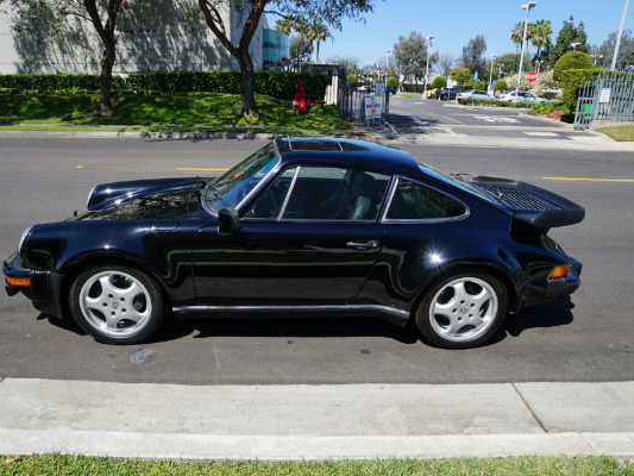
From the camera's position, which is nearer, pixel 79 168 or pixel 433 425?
pixel 433 425

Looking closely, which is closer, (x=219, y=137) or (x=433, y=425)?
(x=433, y=425)

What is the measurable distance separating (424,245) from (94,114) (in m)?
19.9

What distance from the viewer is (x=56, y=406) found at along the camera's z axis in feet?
10.6

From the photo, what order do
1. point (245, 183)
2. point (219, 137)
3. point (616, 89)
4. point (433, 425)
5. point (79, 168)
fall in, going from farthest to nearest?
1. point (616, 89)
2. point (219, 137)
3. point (79, 168)
4. point (245, 183)
5. point (433, 425)

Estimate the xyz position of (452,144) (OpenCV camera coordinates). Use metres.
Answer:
(4.72, -3.25, 18.58)

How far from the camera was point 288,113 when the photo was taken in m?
21.5

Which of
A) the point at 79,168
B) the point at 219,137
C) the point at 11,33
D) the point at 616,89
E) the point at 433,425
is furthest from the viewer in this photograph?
the point at 11,33

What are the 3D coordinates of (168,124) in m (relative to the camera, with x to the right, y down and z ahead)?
(-5.67, -4.33, 20.04)

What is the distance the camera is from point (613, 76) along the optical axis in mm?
22325

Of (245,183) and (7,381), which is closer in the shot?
(7,381)

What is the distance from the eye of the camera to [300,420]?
3.20 m

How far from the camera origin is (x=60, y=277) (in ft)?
12.4

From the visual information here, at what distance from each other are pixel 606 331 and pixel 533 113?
30.2 meters

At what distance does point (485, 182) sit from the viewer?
5.34 m

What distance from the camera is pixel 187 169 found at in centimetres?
1133

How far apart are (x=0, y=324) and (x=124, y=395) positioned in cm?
166

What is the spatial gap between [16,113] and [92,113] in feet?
9.52

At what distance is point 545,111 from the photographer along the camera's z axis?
1218 inches

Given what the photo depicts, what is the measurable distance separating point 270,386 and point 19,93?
976 inches

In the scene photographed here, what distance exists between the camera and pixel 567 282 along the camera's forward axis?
4.23 meters

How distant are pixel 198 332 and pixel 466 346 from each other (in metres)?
2.15

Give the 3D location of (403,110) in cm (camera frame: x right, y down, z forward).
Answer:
(542, -800, 3329)
